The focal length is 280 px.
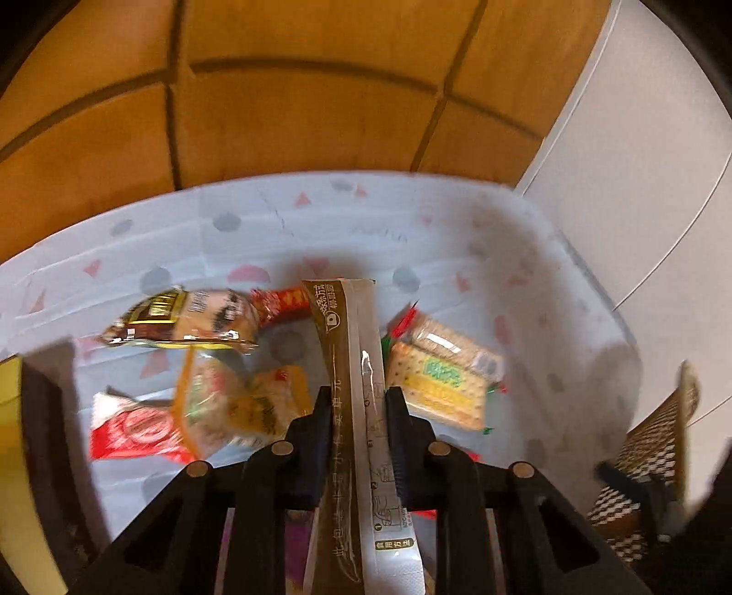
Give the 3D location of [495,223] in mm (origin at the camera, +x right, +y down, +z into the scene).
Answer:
(227, -161, 413)

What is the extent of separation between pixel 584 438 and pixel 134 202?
1.984 ft

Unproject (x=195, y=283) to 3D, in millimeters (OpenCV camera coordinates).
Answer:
(-139, -30, 207)

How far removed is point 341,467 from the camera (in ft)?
0.324

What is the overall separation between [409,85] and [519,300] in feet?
1.107

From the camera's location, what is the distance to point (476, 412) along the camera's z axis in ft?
0.633

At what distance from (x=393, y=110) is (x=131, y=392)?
1.483 ft

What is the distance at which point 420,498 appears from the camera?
6.5cm

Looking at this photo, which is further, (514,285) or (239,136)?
(514,285)

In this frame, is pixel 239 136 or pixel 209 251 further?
pixel 239 136

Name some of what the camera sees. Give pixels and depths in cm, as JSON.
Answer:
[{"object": "long brown-and-white stick packet", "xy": [352, 366], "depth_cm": 12.8}]

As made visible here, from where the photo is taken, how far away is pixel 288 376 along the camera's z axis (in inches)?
6.94

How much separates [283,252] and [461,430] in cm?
21.9

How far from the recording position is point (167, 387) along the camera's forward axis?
156 mm

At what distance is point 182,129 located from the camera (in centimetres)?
22.5

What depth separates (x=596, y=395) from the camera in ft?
0.861

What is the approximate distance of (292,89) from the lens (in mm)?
249

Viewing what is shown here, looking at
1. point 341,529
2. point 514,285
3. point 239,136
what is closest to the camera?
point 341,529
